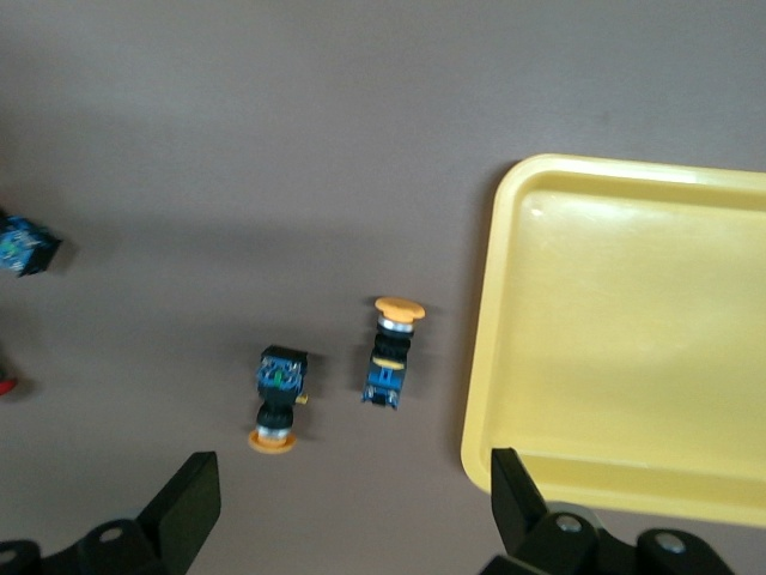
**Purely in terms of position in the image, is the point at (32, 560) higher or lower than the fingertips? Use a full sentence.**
The point at (32, 560) is lower in the image.

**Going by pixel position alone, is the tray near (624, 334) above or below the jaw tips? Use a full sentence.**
The tray near (624, 334) appears above the jaw tips in the photo.

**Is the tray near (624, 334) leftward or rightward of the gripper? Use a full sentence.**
With respect to the fingers, the tray is located on the right.

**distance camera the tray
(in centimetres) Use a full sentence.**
The estimated depth of the tray from the camera is 36.6 centimeters.

